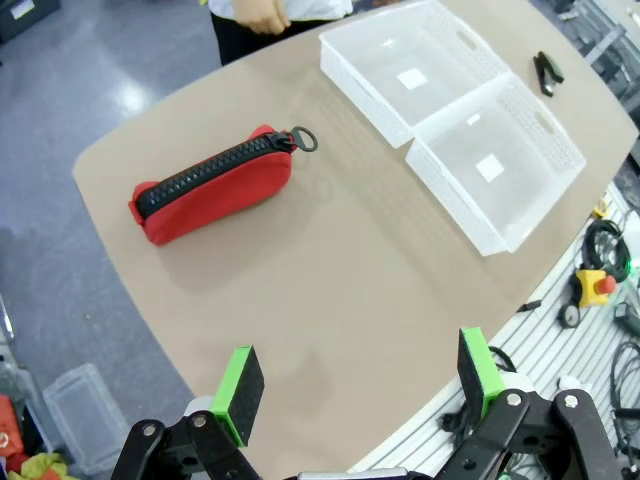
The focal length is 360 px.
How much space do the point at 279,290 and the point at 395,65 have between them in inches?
17.51

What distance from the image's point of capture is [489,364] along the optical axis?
10.7 cm

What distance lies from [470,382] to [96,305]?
1.497 m

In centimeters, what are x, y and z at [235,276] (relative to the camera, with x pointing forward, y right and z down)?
(45.9, -11.1, 4.0)

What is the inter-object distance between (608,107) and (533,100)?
0.426 meters

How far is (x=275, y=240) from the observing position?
0.479m

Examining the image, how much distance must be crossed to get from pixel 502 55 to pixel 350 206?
53.6 centimetres

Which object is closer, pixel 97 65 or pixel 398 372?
pixel 398 372

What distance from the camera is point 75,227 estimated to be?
1.317 m

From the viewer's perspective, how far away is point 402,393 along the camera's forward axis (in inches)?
17.60

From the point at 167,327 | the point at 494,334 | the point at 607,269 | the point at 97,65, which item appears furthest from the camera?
the point at 97,65

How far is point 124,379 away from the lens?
119.2 centimetres

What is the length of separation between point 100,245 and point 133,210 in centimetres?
116.9

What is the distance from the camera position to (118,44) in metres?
1.598

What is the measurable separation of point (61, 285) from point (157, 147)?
1.179m

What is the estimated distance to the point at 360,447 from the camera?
0.421 meters

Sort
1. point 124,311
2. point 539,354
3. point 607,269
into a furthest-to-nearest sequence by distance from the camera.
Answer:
point 124,311, point 607,269, point 539,354

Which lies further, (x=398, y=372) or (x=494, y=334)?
(x=494, y=334)

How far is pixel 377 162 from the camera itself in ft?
1.748

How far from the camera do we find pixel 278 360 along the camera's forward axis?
43.8 cm

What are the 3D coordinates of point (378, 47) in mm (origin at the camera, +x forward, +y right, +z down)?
(595, 105, -365)

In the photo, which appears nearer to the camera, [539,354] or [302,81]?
[302,81]

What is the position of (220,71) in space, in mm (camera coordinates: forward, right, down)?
(540, -168, -290)
